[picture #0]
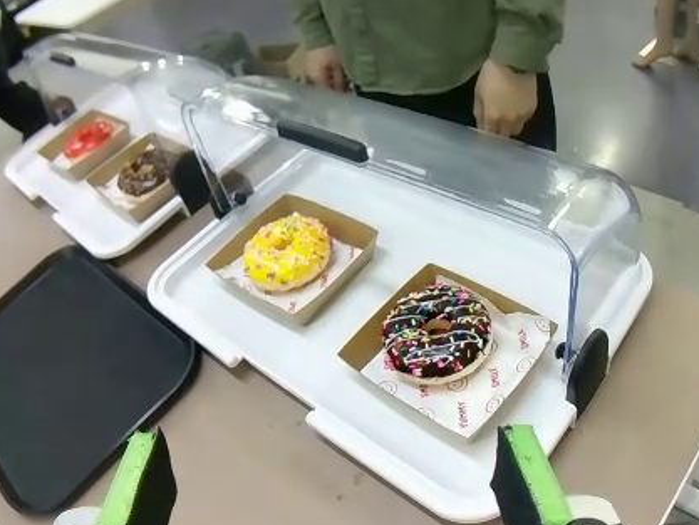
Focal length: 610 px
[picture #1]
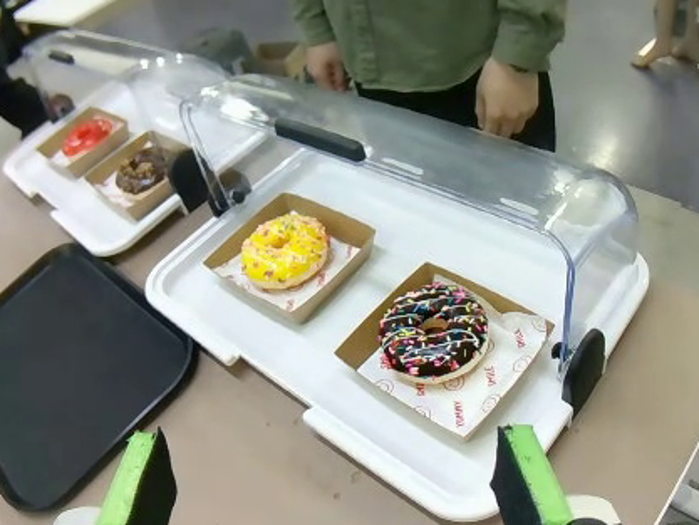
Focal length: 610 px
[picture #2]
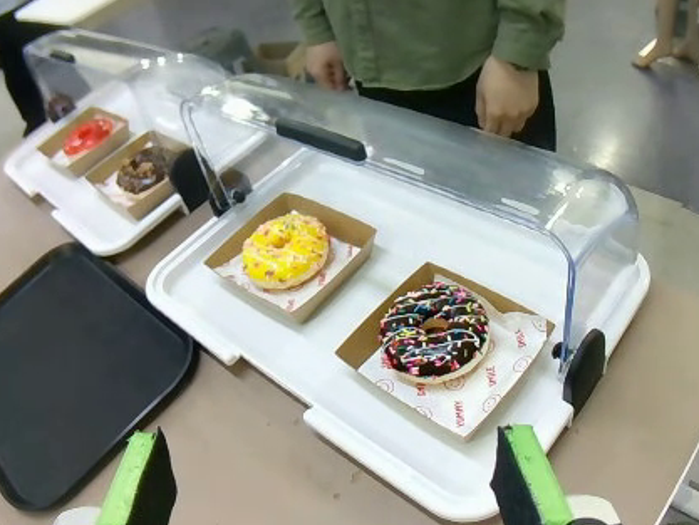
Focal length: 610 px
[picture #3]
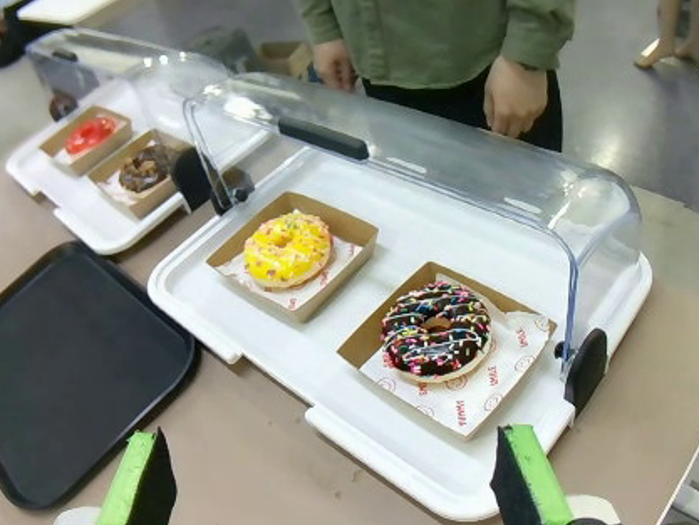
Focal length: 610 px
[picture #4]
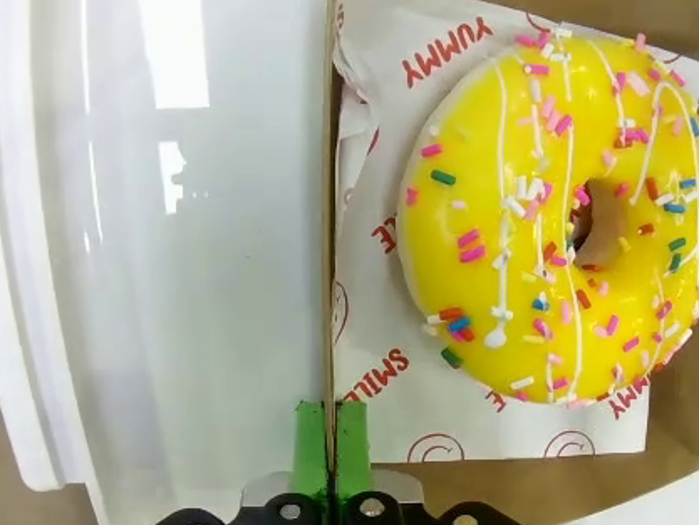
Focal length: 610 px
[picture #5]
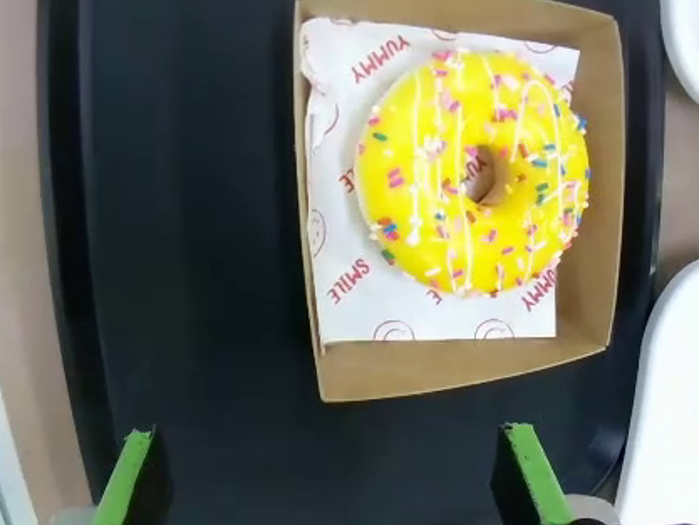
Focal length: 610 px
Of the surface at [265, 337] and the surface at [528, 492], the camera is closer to the surface at [528, 492].
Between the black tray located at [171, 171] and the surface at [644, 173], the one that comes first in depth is the black tray located at [171, 171].
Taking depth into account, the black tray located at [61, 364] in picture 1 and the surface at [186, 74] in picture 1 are 362 millimeters apart.
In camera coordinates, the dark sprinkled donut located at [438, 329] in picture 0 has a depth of 502 millimeters.
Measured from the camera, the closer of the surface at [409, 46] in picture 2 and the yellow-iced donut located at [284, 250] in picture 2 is the yellow-iced donut located at [284, 250] in picture 2.
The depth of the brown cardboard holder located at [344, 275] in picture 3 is 597 millimeters.
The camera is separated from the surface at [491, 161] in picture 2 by 423 millimeters.
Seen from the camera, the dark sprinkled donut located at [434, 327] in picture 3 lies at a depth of 502 millimeters.
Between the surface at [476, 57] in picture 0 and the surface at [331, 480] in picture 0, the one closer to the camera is the surface at [331, 480] in picture 0.
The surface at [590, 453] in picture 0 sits 435 millimeters from the camera.
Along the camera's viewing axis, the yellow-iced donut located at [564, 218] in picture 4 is 130 millimeters out.
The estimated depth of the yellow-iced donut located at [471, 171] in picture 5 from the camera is 224 millimeters.
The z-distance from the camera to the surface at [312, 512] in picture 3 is 455 millimeters.
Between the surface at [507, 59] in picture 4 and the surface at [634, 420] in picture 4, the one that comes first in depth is the surface at [507, 59] in picture 4.
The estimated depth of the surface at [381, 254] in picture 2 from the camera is 631 millimeters.
